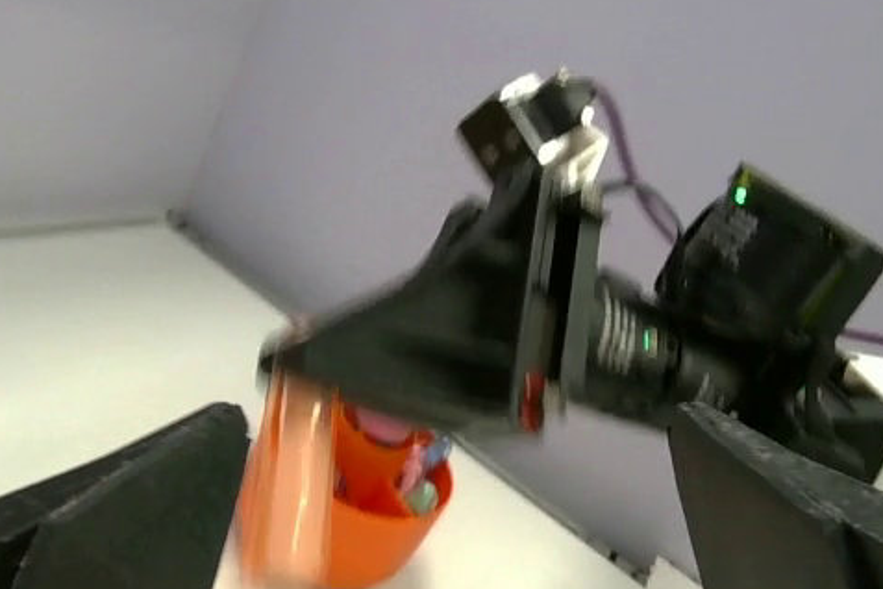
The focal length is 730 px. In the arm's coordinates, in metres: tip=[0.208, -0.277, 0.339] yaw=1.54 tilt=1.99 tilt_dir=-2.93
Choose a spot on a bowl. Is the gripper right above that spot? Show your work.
Bowl: pixel (358, 541)
Where the gripper would land: below the picture
Error right in the picture ≈ 0.044 m
Error up in the picture ≈ 0.263 m
Picture right, in the arm's axes = (cos(yaw), sin(yaw)) = (cos(1.54), sin(1.54)) = (0.031, 1.000)
Picture up, in the arm's axes = (-sin(yaw), cos(yaw)) = (-1.000, 0.031)
Move = error right × picture right + error up × picture up = 0.044 × (0.031, 1.000) + 0.263 × (-1.000, 0.031) = (-0.262, 0.052) m
Target = tip + move = (0.208, -0.277) + (-0.262, 0.052) = (-0.054, -0.225) m
Length of the move = √((-0.262)² + 0.052²) = 0.267 m
Lined up (within 0.02 m)? 0.267 ≥ 0.02, so no
